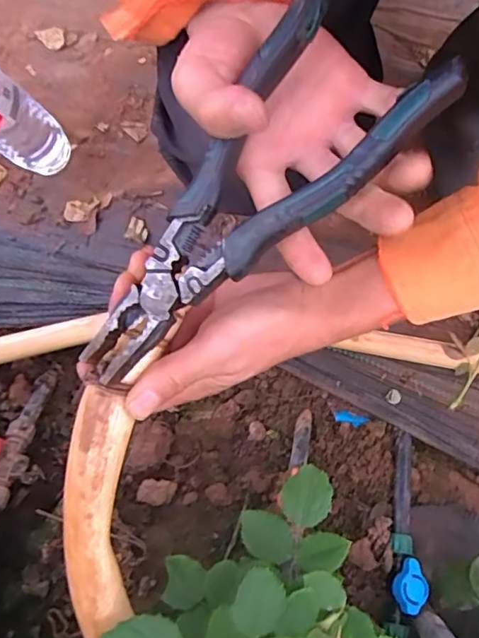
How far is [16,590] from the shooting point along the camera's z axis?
49.4cm

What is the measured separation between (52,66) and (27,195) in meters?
0.182

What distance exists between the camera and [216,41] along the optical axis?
264mm

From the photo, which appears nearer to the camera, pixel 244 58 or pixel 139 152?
pixel 244 58

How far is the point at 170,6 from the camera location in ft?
0.963

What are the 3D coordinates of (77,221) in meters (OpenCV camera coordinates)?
(-0.197, -0.119, 0.673)

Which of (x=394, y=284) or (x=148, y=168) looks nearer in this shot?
(x=394, y=284)

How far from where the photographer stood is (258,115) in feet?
0.767

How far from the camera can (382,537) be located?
0.518 m

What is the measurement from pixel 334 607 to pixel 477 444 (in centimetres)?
37.1

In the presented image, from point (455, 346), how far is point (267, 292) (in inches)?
14.71

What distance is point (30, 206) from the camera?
27.15 inches

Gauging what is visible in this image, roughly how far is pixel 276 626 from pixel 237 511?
0.805 feet

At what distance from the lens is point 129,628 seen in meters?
0.282

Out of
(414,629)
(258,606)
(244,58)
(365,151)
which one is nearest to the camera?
(365,151)

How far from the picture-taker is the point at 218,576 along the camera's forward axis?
1.287 ft

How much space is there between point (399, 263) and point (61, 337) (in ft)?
1.342

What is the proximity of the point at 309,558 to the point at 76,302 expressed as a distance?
0.404 m

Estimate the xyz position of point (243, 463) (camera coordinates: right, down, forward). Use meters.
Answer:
(0.005, 0.156, 0.569)

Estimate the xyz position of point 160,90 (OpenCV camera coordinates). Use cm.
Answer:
(-5.7, -16.9, 40.3)

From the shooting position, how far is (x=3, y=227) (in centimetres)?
69.0

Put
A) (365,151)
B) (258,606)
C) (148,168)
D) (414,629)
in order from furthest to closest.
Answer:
(148,168) > (414,629) > (258,606) > (365,151)

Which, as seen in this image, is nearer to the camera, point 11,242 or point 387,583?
point 387,583
